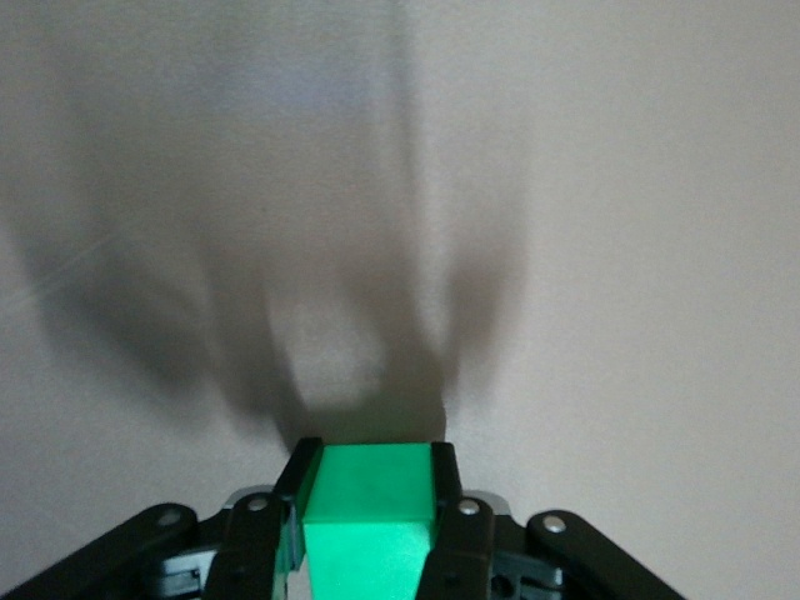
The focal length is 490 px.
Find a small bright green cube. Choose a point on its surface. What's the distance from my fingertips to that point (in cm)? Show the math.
Where the fingertips would meet: at (373, 488), depth ≈ 16.4 cm
Small bright green cube: at (368, 519), depth ≈ 12.2 cm
Forward = object depth − fingertip depth = 12.2 − 16.4 = -4.2 cm
Right of the fingertips ≈ 0.1 cm
Down from the fingertips ≈ -0.8 cm
Straight-line distance = √(forward² + right² + down²) = √((-4.2)² + 0.1² + (-0.8)²) = 4.3 cm
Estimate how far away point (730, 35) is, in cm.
12.5
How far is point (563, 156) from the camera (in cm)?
13.3
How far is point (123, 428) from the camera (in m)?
0.153
